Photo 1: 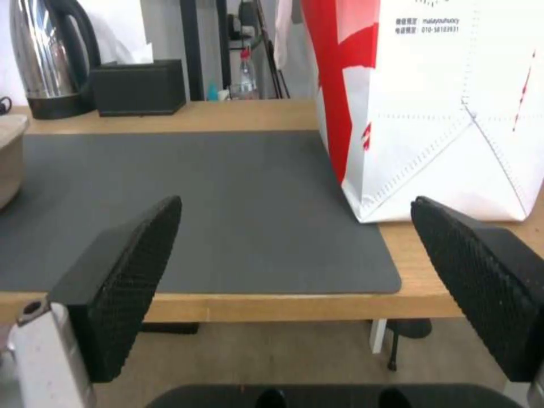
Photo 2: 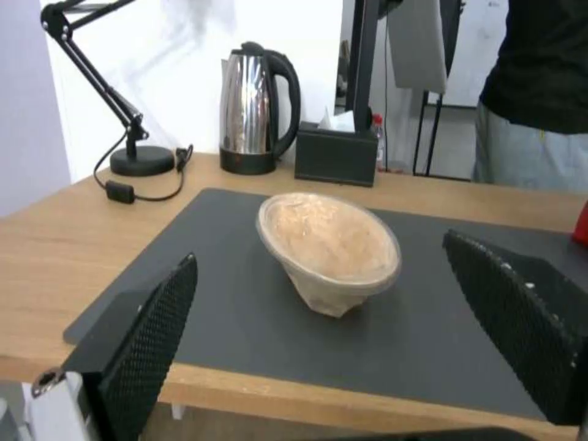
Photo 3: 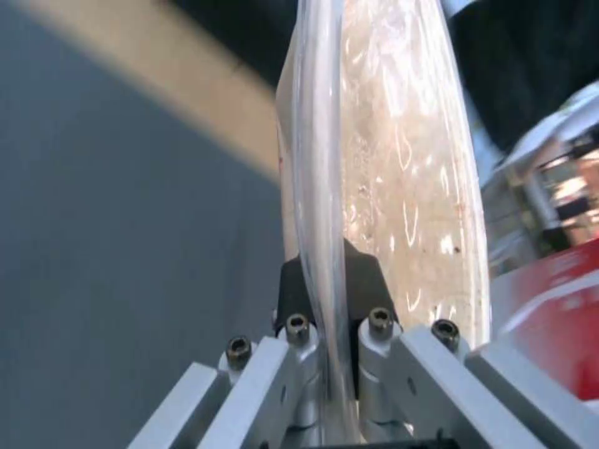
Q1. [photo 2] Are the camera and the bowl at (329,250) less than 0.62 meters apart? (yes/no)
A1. yes

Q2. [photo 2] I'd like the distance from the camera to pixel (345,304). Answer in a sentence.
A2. The depth is 0.300 meters.

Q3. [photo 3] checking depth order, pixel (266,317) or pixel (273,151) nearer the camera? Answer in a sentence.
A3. That would be pixel (266,317).

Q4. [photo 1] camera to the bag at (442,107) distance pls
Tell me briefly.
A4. Maybe 0.264 meters.

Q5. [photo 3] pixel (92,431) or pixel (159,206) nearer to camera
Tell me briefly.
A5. Pixel (92,431), by the look of it.

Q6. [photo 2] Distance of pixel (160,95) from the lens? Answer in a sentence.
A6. It's about 0.856 meters away.

